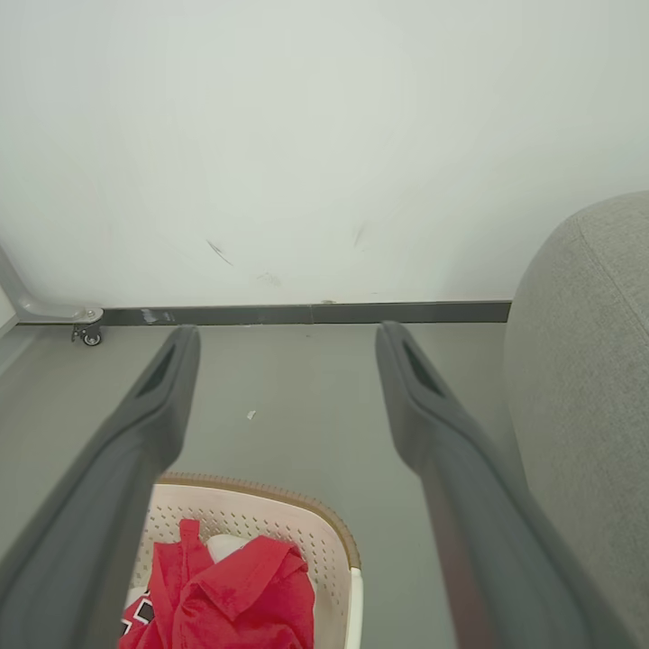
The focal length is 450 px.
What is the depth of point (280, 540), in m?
0.461
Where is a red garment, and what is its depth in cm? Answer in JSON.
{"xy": [237, 602], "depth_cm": 39.5}
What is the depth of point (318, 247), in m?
0.761
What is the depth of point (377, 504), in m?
0.557
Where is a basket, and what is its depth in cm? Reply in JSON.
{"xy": [237, 507], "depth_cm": 45.9}
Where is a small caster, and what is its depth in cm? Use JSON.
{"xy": [93, 332], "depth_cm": 92.6}
